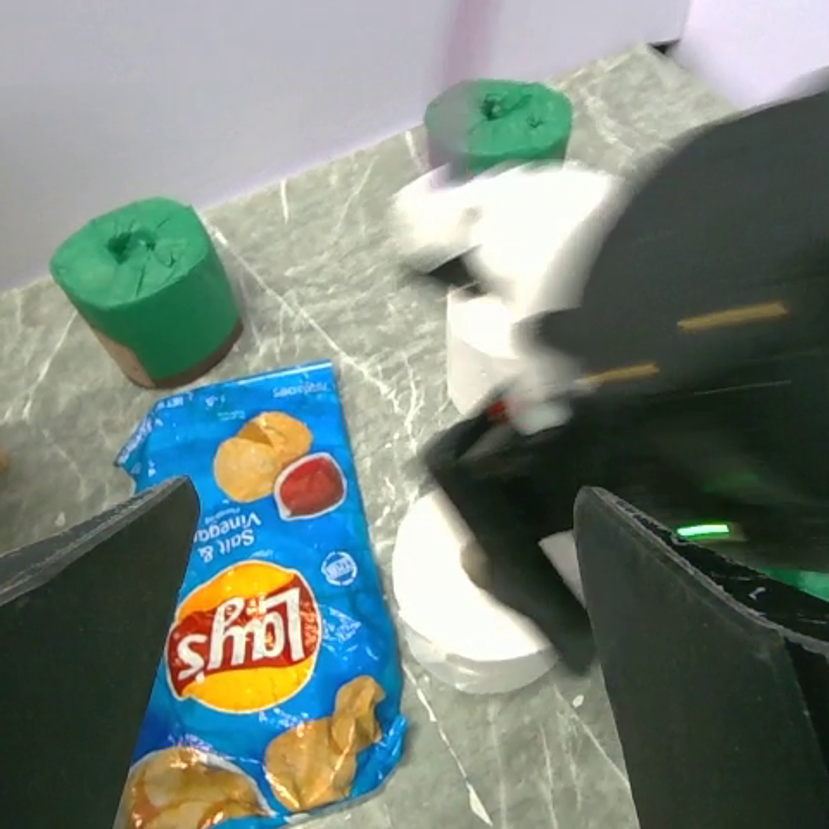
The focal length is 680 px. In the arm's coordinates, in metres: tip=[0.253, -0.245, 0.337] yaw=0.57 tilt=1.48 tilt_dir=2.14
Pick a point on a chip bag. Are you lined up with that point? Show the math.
Chip bag: at (263, 605)
Going straight down, the gripper lands at: (417, 745)
Gap right in the picture ≈ -0.102 m
Gap up in the picture ≈ 0.081 m
Picture right, in the arm's axes = (cos(yaw), sin(yaw)) = (cos(0.57), sin(0.57)) = (0.842, 0.540)
Picture up, in the arm's axes = (-sin(yaw), cos(yaw)) = (-0.540, 0.842)
Move = gap right × picture right + gap up × picture up = -0.102 × (0.842, 0.540) + 0.081 × (-0.540, 0.842) = (-0.130, 0.013) m
Target = tip + move = (0.253, -0.245) + (-0.130, 0.013) = (0.123, -0.232) m
Length of the move = √((-0.130)² + 0.013²) = 0.131 m
Lined up (within 0.02 m)? 0.131 ≥ 0.02, so no
